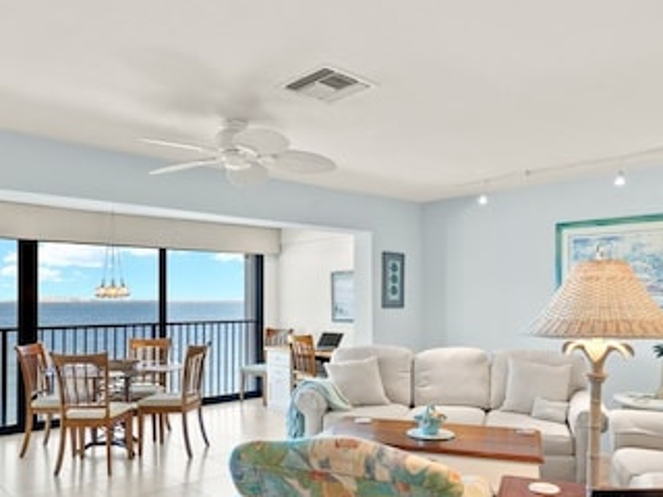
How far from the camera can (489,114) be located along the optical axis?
3456mm

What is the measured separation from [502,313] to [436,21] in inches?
159

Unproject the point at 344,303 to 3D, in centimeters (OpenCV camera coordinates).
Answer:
(15, 69, 696)

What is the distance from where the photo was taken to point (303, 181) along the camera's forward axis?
535 centimetres

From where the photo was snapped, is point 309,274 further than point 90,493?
Yes

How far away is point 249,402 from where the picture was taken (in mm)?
7111

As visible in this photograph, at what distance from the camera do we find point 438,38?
245cm

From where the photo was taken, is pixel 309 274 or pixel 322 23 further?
pixel 309 274

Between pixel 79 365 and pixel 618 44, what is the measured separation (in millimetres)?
4018

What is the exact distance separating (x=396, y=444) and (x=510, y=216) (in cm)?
326

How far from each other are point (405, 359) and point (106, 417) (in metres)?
2.53

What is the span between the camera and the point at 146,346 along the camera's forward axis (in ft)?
19.2

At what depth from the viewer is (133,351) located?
5909 millimetres

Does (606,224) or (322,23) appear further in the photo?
(606,224)

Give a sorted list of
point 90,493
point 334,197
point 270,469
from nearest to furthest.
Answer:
point 270,469 → point 90,493 → point 334,197

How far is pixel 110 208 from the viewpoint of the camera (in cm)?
443

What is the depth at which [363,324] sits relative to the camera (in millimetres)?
6068

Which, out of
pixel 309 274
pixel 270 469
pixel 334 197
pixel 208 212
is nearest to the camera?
pixel 270 469

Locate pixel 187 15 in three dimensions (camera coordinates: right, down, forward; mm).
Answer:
(-549, -873, 2238)

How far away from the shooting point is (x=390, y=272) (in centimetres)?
623

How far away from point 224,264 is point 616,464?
541cm

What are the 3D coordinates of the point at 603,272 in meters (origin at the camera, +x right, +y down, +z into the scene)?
(0.88, 0.08, 1.89)

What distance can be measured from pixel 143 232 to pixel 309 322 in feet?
7.69
